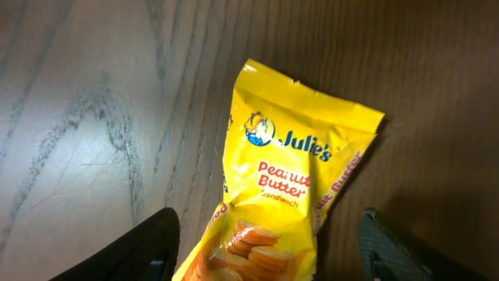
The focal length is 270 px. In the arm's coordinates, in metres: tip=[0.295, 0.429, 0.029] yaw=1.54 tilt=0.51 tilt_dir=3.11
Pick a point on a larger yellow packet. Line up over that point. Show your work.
Larger yellow packet: pixel (302, 131)
Spot straight below the gripper: (264, 220)
Gap right in the image ≈ 0.015 m
Gap up in the image ≈ 0.035 m
Image right, in the arm's axes = (cos(yaw), sin(yaw)) = (cos(1.54), sin(1.54)) = (0.031, 1.000)
Image up, in the arm's axes = (-sin(yaw), cos(yaw)) = (-1.000, 0.031)
Move = gap right × image right + gap up × image up = 0.015 × (0.031, 1.000) + 0.035 × (-1.000, 0.031) = (-0.035, 0.016) m
New position = tip + move = (0.295, 0.429) + (-0.035, 0.016) = (0.260, 0.445) m
Length of the move = √((-0.035)² + 0.016²) = 0.038 m
Lined up before the move (within 0.02 m)? 0.038 ≥ 0.02, so no
